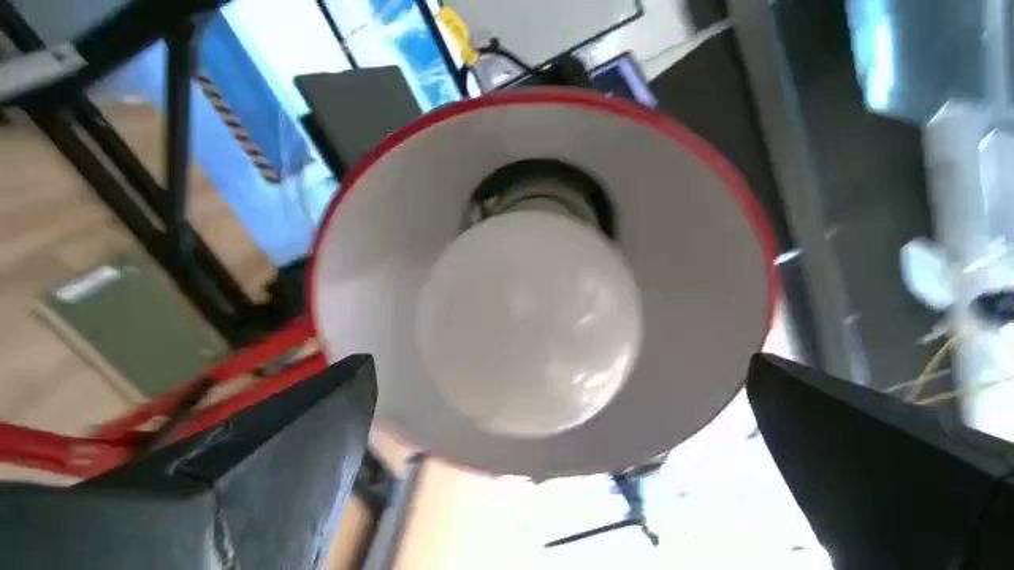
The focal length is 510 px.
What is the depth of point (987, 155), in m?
2.595
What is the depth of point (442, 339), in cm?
12.3
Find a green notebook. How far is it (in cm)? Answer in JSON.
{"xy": [121, 315], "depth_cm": 59.0}
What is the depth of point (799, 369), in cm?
9.4
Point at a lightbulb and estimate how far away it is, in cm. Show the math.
Pixel: (529, 301)
Edges: (450, 402), (609, 243)
Span in pixels = √((609 − 450)² + (402 − 243)²) = 225 px
True span ≈ 5.4 cm
Distance from the camera = focal length × true span / span in pixels = 510 × 5.4 / 225 = 12.2 cm
